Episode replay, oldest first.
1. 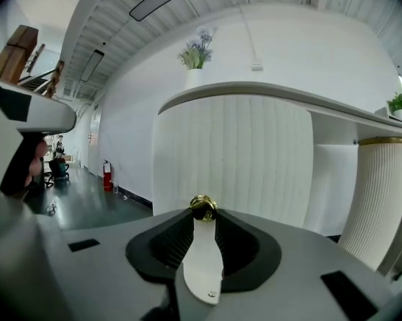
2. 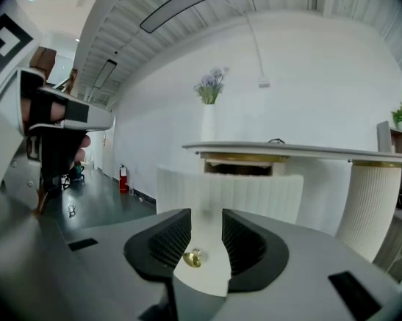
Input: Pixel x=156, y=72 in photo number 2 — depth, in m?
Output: The camera is separated from pixel x=156, y=72 in photo number 2 by 1.45 metres.
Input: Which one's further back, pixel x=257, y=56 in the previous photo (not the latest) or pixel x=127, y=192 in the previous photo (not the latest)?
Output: As for pixel x=257, y=56 in the previous photo (not the latest) and pixel x=127, y=192 in the previous photo (not the latest), the farther away is pixel x=127, y=192 in the previous photo (not the latest).
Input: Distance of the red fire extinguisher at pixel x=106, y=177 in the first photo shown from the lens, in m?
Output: The depth of the red fire extinguisher at pixel x=106, y=177 in the first photo shown is 1.47 metres.
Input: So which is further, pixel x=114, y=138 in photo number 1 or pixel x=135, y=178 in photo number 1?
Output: Checking pixel x=114, y=138 in photo number 1 against pixel x=135, y=178 in photo number 1, the farther from the camera turns out to be pixel x=114, y=138 in photo number 1.
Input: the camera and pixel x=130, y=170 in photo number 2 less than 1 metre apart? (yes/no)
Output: no
